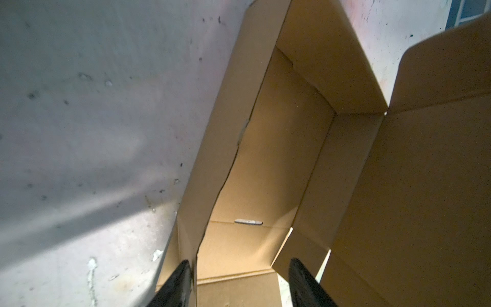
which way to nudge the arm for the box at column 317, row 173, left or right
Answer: right
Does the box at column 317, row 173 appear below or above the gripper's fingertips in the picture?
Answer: above
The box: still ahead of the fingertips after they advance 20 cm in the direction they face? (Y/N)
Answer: N
